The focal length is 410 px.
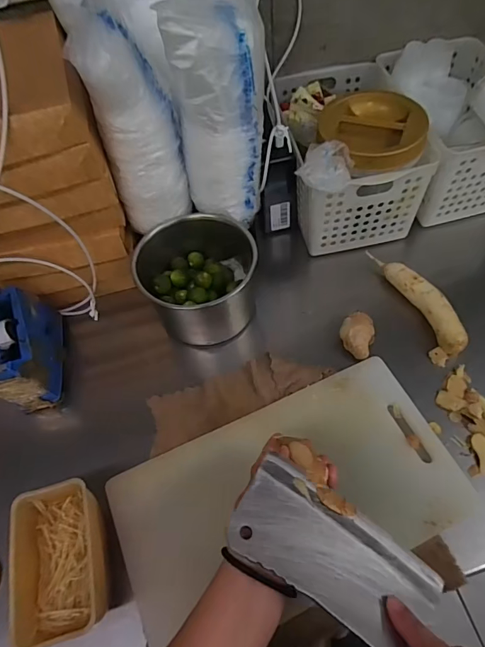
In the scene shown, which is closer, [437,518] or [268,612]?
[268,612]

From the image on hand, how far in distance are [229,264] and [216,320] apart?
0.104m

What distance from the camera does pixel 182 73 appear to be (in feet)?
1.466

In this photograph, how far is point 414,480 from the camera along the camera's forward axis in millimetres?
441

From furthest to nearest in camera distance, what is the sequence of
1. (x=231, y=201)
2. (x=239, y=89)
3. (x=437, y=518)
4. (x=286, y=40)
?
(x=286, y=40), (x=231, y=201), (x=239, y=89), (x=437, y=518)

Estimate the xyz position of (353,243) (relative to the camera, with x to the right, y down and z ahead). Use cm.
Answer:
(17.0, -12.0, 63.5)

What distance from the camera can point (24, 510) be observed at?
1.369 feet

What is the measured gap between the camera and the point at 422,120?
0.541m

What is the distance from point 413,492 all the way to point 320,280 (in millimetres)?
407

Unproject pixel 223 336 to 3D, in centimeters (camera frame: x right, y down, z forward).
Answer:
(-2.6, 2.0, 58.7)

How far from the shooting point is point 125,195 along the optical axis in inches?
21.55

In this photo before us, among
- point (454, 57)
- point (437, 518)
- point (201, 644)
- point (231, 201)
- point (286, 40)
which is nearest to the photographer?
point (201, 644)

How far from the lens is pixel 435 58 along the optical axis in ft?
2.149

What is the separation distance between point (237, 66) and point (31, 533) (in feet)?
1.721

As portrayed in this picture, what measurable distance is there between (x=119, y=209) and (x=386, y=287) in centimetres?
38.9

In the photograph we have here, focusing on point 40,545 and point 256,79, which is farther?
point 256,79

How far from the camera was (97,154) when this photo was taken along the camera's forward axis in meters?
0.477

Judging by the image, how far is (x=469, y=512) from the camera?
408mm

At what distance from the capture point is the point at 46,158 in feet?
1.491

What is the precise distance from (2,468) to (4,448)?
44mm

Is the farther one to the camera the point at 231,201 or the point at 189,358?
the point at 189,358

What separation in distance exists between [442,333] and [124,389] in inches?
20.31

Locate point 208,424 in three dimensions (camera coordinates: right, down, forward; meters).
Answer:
(-0.043, 0.128, 0.515)
